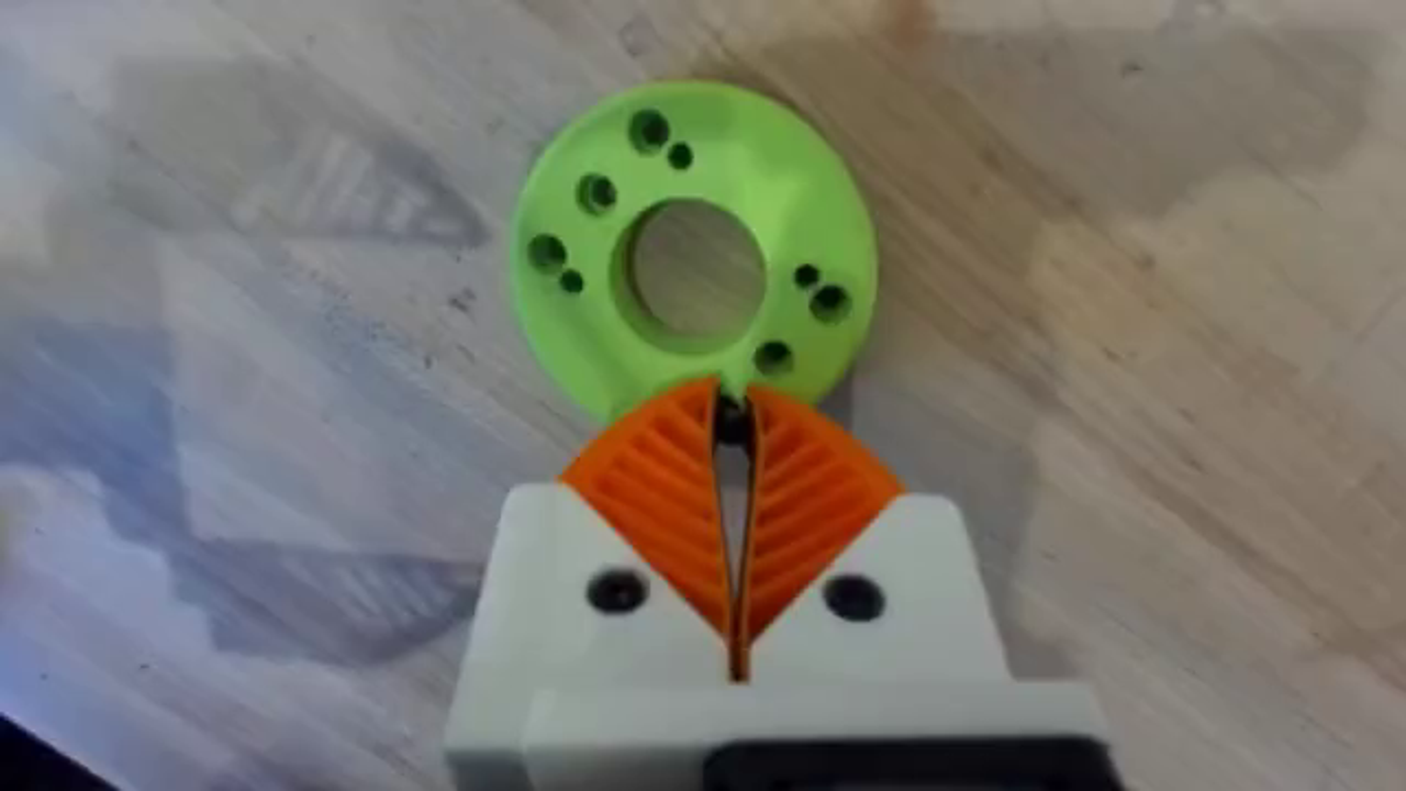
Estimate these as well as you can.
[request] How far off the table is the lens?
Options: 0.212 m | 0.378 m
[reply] 0.212 m
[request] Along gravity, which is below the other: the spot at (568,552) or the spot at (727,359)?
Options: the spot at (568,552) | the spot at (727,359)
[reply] the spot at (727,359)
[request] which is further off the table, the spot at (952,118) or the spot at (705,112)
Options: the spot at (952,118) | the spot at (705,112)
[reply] the spot at (705,112)
